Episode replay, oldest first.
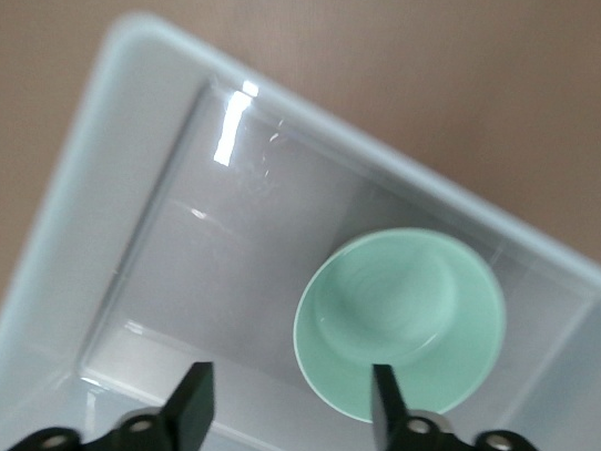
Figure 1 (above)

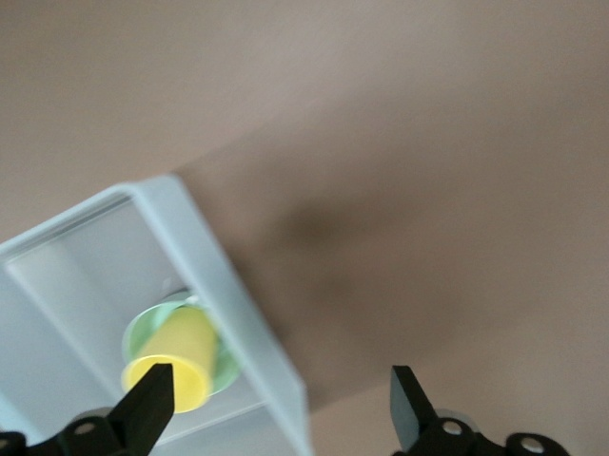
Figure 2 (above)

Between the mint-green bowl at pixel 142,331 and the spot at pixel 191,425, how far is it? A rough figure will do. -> About 17 centimeters.
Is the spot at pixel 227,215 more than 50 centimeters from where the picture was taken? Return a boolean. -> False
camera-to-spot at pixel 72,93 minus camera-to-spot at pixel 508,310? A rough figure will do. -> About -6 centimeters.
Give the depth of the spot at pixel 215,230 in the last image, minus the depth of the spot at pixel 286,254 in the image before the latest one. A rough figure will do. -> 11 centimeters.
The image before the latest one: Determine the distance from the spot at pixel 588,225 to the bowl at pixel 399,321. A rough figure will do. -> About 13 centimeters.
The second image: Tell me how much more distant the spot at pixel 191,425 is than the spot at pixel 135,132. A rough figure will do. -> About 12 centimeters.
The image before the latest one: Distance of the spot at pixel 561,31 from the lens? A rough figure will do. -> About 23 centimeters.
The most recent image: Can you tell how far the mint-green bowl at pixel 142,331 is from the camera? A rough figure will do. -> About 37 centimeters.
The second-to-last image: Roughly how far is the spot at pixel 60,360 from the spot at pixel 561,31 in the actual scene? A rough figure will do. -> About 35 centimeters.
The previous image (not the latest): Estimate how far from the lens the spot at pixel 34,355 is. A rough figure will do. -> About 23 centimeters.
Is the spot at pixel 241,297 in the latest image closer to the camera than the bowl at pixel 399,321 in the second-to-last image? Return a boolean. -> False
